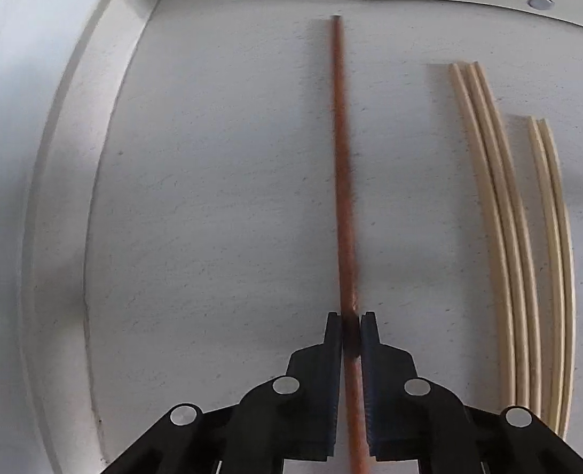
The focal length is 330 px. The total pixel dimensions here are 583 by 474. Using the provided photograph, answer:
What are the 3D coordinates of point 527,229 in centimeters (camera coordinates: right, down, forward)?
(10.3, -0.4, 11.8)

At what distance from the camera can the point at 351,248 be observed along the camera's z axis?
136 millimetres

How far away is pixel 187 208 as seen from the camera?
154 mm

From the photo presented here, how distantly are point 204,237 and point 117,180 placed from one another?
0.07 m

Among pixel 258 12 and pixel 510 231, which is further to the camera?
pixel 258 12

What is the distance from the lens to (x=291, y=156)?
5.73 inches

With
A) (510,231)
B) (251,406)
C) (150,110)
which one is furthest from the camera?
(150,110)

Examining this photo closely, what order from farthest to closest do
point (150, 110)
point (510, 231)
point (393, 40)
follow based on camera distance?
point (150, 110)
point (393, 40)
point (510, 231)

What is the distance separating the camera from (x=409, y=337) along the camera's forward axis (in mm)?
128

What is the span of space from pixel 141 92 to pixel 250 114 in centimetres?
7.7

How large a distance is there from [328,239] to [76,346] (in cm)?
14.1

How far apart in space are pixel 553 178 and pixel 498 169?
0.109 feet

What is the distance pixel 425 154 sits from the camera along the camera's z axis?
13.4 centimetres

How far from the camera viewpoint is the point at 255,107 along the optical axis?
0.15m

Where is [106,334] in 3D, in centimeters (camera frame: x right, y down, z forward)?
(-10.6, 5.2, 15.8)

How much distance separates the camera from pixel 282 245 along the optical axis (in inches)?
5.61

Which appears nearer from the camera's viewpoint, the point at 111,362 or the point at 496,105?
the point at 496,105

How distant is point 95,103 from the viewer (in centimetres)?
14.1

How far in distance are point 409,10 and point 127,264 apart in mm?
203

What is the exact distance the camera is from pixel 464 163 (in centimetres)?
13.0

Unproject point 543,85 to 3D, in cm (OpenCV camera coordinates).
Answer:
(13.0, -8.5, 12.4)

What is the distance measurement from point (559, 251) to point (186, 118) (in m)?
0.20

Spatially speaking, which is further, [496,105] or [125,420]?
[125,420]
